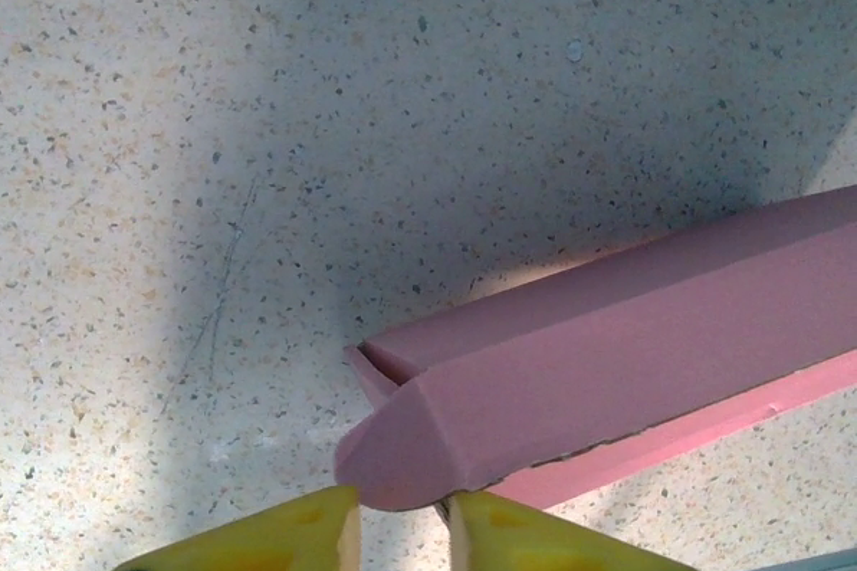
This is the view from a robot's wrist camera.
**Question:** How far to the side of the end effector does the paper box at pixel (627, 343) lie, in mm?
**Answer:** Right: 41 millimetres.

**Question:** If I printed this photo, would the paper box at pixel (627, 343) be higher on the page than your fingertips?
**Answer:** Yes.

